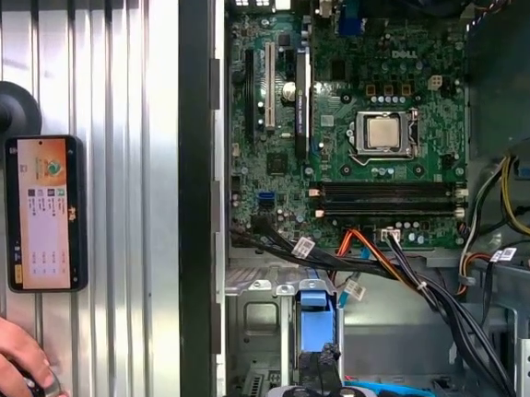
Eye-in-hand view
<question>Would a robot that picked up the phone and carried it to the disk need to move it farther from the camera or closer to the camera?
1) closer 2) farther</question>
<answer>1)</answer>
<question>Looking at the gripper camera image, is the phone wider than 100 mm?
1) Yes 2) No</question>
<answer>2)</answer>
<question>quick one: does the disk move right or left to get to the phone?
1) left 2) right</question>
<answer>1)</answer>
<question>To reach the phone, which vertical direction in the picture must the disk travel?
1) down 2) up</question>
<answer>2)</answer>
